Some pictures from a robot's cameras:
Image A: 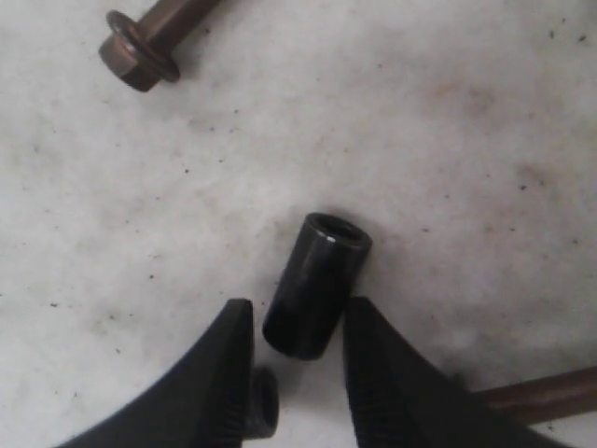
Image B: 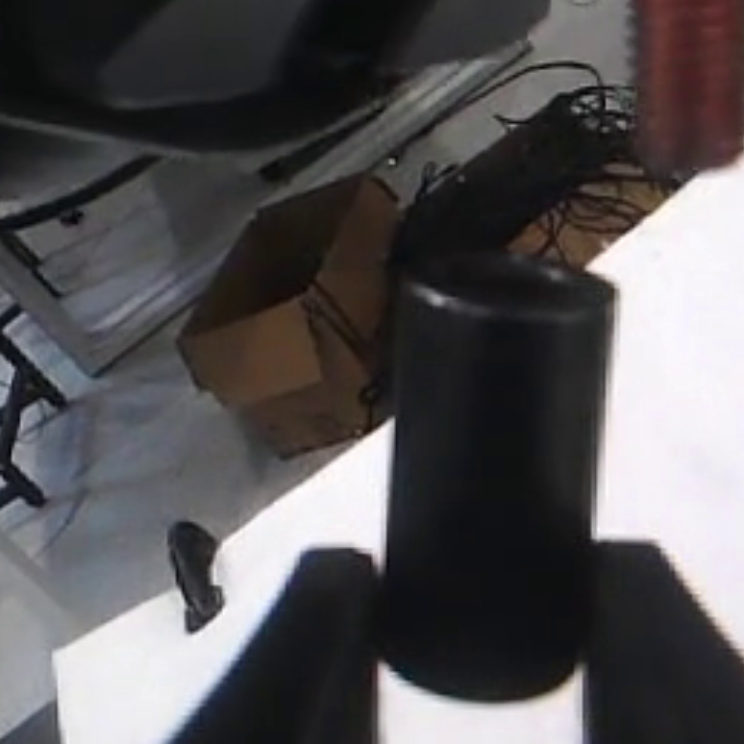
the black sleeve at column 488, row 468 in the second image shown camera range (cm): 10
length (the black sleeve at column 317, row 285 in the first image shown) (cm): 4
